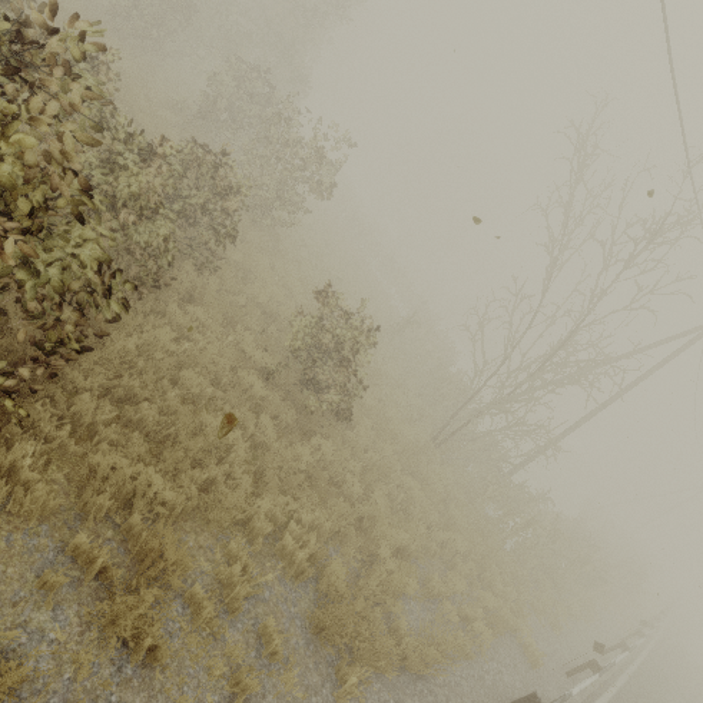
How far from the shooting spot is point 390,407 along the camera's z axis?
13343mm

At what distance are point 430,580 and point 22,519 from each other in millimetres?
7360

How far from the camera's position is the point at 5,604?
3.57 m

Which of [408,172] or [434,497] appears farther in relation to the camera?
[408,172]

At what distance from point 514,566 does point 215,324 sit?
36.1 ft

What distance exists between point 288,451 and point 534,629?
9454 mm

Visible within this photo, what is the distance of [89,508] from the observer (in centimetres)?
464

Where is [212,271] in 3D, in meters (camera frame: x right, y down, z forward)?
(-3.04, -1.75, 10.06)

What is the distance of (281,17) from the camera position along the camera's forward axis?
2185 cm

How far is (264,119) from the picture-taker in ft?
47.8

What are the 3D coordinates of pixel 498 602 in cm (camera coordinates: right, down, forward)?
(340, 578, 1049)

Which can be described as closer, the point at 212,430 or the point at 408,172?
the point at 212,430

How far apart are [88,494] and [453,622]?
7.49 m

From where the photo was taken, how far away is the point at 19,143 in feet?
9.46

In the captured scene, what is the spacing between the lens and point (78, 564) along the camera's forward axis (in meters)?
4.20

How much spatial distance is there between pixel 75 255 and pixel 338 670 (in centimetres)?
561

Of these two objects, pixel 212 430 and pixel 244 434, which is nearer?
pixel 212 430

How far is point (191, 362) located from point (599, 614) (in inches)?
808

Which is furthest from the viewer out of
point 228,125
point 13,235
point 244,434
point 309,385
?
point 228,125

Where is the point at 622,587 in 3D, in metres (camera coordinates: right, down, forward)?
(14.45, 12.62, 24.33)

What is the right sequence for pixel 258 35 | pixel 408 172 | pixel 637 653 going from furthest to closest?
pixel 408 172 > pixel 258 35 > pixel 637 653

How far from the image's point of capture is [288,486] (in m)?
7.47
